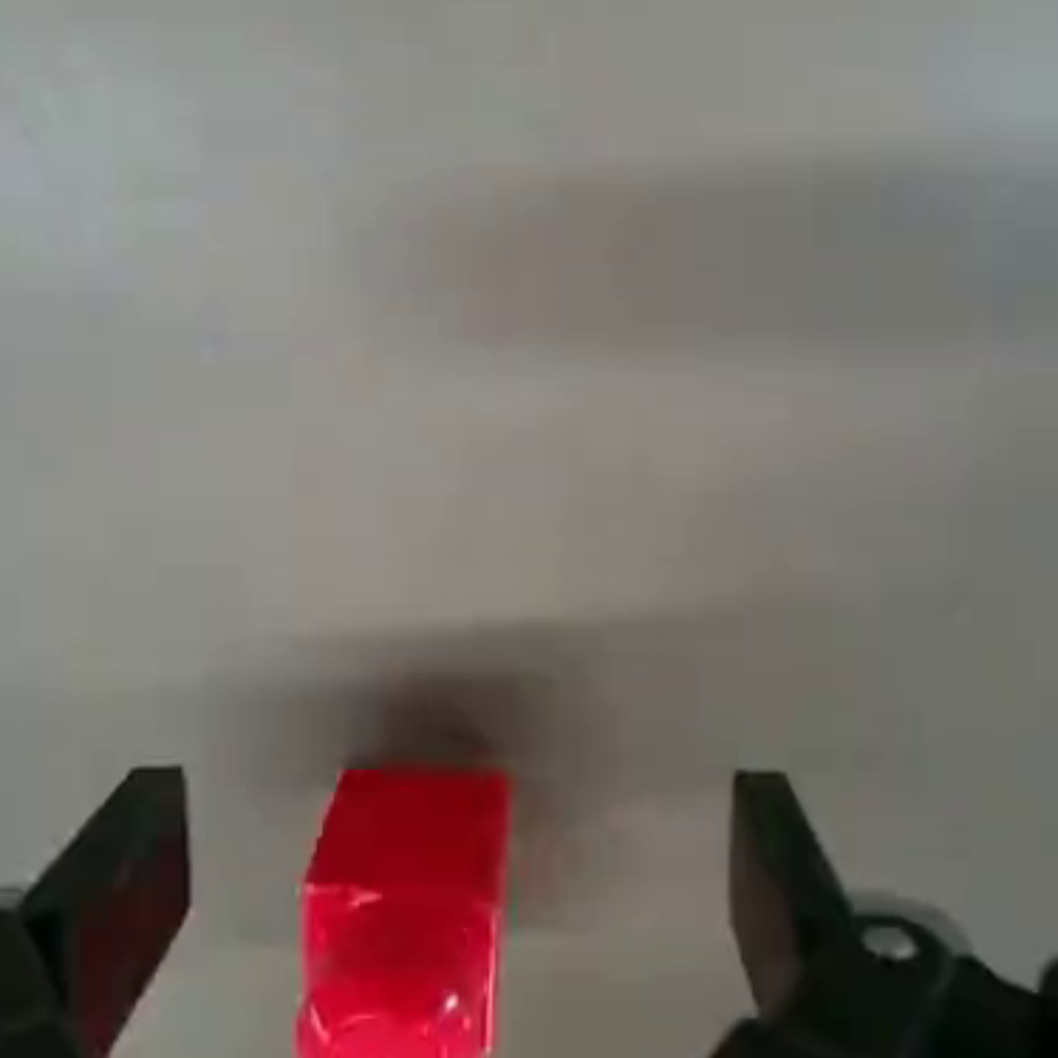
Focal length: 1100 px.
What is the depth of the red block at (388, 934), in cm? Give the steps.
Actual size ≈ 2.9 cm
Opposite edges: (301, 928), (499, 942)
Size in pixels = √((499 − 301)² + (942 − 928)²) = 198 px
Depth = focal length × actual size ÷ size in pixels = 1100 × 2.9 ÷ 198 = 16.1 cm
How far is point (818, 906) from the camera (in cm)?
10.8
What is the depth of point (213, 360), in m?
0.18
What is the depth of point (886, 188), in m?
0.17
